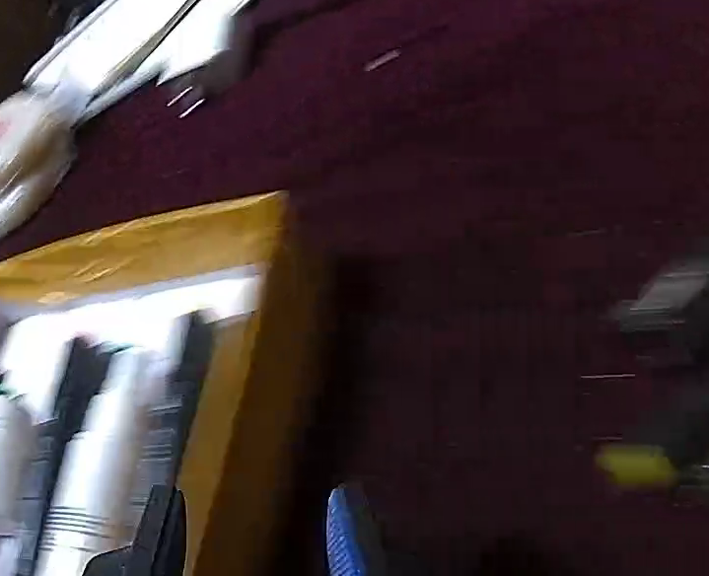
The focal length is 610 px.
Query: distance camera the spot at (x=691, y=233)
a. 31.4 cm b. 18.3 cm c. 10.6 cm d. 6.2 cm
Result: b
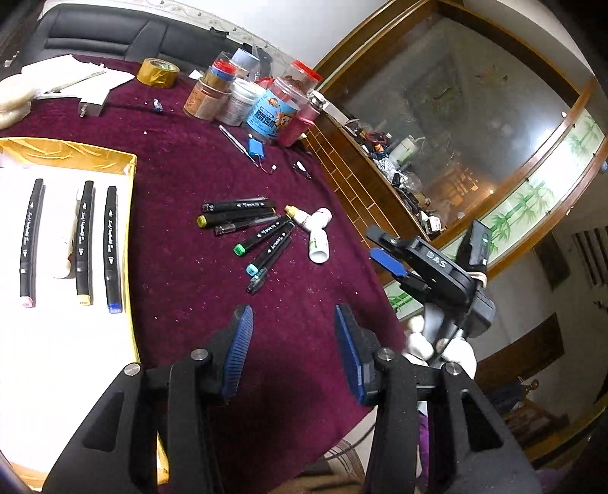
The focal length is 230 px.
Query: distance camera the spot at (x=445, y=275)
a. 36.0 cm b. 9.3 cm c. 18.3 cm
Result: c
